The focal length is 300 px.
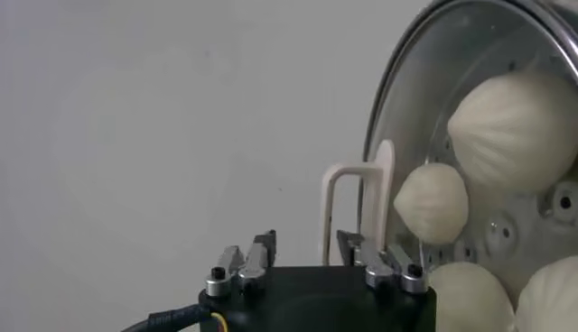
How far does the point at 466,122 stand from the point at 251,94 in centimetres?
37.2

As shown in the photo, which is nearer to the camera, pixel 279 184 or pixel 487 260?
pixel 487 260

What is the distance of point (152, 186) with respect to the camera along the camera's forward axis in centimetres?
53.5

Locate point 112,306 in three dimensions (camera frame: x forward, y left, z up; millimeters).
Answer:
(587, 359, -275)

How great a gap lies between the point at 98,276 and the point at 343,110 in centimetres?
56.2

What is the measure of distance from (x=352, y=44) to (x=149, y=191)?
0.437m

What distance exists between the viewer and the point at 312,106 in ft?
1.652

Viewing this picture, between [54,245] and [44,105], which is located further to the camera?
[54,245]

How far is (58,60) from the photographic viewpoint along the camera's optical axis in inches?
19.07

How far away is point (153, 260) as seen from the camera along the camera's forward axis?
1.858ft

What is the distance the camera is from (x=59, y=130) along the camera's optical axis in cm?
51.2

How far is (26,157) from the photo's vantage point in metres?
0.523

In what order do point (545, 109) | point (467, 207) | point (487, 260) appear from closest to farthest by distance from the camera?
point (545, 109)
point (487, 260)
point (467, 207)

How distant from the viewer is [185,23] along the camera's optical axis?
475mm

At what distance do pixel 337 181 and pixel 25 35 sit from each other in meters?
0.565

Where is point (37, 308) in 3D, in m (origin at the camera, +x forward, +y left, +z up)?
(0.584, 0.505, -0.278)

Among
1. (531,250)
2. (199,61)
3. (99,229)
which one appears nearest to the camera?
(531,250)

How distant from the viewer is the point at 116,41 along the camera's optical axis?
0.479 meters

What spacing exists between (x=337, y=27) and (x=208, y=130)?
10.78 inches

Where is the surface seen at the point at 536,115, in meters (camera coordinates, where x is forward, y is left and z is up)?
(0.163, -0.136, 0.029)

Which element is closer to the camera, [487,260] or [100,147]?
[487,260]

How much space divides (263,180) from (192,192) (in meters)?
0.130

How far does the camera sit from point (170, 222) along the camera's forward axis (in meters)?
0.550
